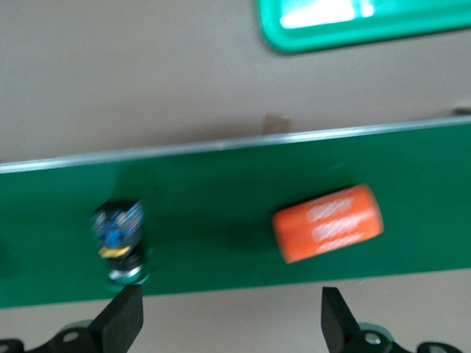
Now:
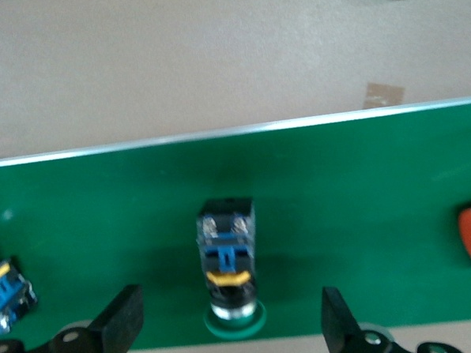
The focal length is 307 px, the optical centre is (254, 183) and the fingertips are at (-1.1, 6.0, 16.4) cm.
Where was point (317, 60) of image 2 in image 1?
[228, 97]
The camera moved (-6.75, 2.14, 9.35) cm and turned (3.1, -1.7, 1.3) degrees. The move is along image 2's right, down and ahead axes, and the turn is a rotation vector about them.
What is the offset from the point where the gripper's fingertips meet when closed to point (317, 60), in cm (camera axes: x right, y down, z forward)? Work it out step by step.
In image 1: (228, 97)
Lens distortion: small
With the camera's turn undone = (228, 97) rotated by (-3.1, 1.7, -1.3) degrees = (236, 115)
Disparity in x = 236 - 317 = -81 px
Pixels from centre = 236 - 254 = -18 px
Depth = (focal length × move right - pixels from centre × move ahead) / disparity = (307 × (-6.75) - (-18) × 9.35) / (-81) = (-2072.25 - (-168.3)) / (-81) = -1903.95 / (-81) = 23.5 cm
Right of the camera = (x - centre x) × depth / focal length = (317 - 254) × 23.5 / 307 = 4.8 cm
Down from the camera = (y - centre y) × depth / focal length = (60 - 183) × 23.5 / 307 = -9.4 cm
Offset = (right, down, depth) - fingertips = (4.8, -9.4, 23.5) - (-1.1, 6.0, 16.4) = (5.9, -15.4, 7.1) cm
Is that point where the fingertips would close? no
